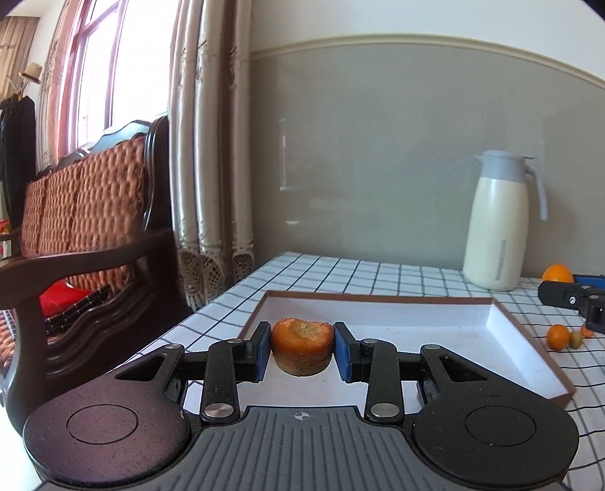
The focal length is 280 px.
**Range to the spot at pixel (418, 375)?
[A] 6.1cm
[B] 8.9cm**
B

**Range to the spot at pixel (128, 272)?
[A] 66.6cm
[B] 93.7cm
[C] 33.7cm
[D] 47.4cm**
A

**Range to the spot at pixel (171, 439)?
[A] 1.2cm
[B] 4.7cm
[C] 9.2cm
[D] 2.4cm**
B

**Range to the spot at pixel (419, 480)?
[A] 15.6cm
[B] 3.7cm
[C] 7.6cm**
B

**Range to the spot at pixel (487, 331)?
[A] 22.4cm
[B] 33.1cm**
B

**Range to the spot at pixel (79, 297)?
[A] 63.9cm
[B] 36.8cm
[C] 110.9cm**
A

**distance from camera to the spot at pixel (142, 119)?
[A] 72.4cm
[B] 6.9cm
[C] 15.1cm
[D] 33.1cm**
A

**So how far is the spot at pixel (487, 331) from the spot at pixel (142, 119)?
[A] 33.8cm
[B] 59.1cm
[C] 180.9cm
[D] 103.4cm**
D

